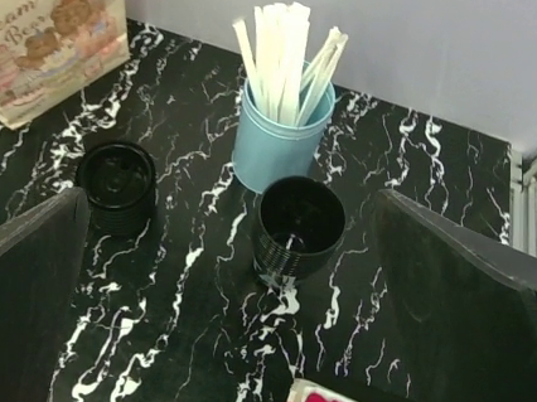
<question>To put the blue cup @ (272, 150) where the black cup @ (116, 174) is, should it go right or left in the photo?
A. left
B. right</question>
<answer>A</answer>
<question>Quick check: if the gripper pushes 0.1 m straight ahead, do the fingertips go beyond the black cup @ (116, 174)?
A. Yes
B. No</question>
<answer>B</answer>
